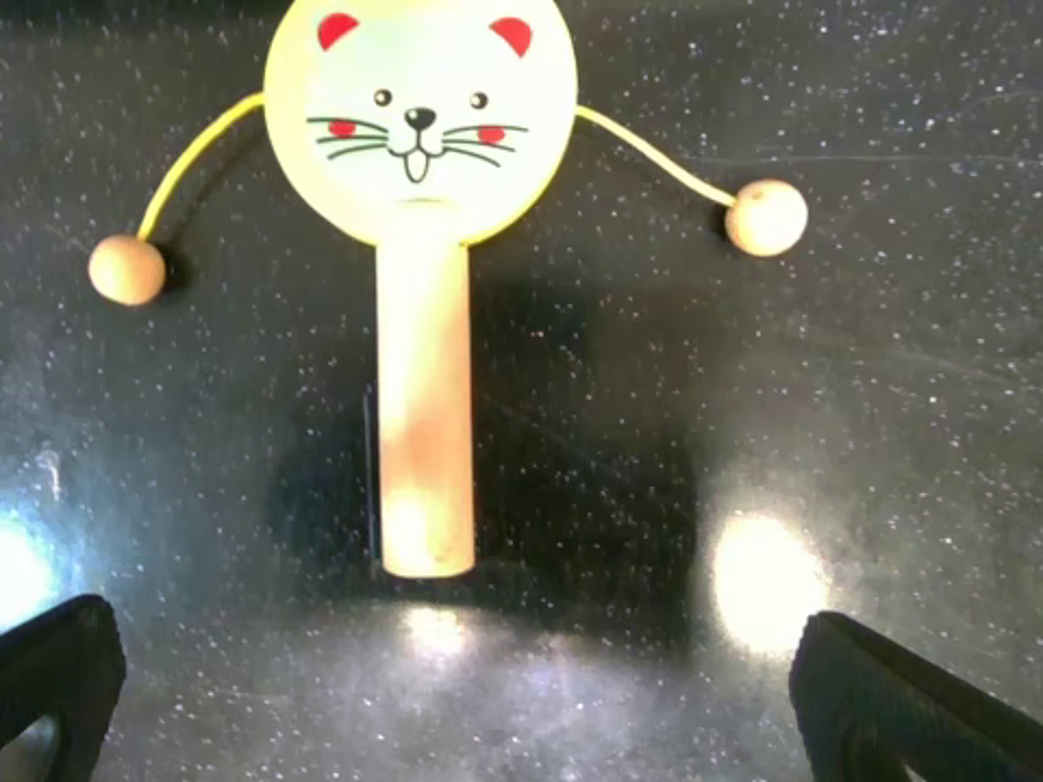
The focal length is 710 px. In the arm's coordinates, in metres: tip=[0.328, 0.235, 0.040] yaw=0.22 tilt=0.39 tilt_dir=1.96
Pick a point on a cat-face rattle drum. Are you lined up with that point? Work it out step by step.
Cat-face rattle drum: at (424, 326)
Going straight down, the gripper lands at: (472, 546)
Offset right in the image ≈ -0.007 m
Offset up in the image ≈ 0.039 m
Image right, in the arm's axes = (cos(yaw), sin(yaw)) = (cos(0.22), sin(0.22)) = (0.976, 0.218)
Image up, in the arm's axes = (-sin(yaw), cos(yaw)) = (-0.218, 0.976)
Move = offset right * image right + offset up * image up = -0.007 * (0.976, 0.218) + 0.039 * (-0.218, 0.976) = (-0.015, 0.037) m
Goal = tip + move = (0.328, 0.235) + (-0.015, 0.037) = (0.313, 0.272) m
Length of the move = sqrt((-0.015)^2 + 0.037^2) = 0.040 m
Lined up (within 0.02 m)? 0.040 >= 0.02, so no
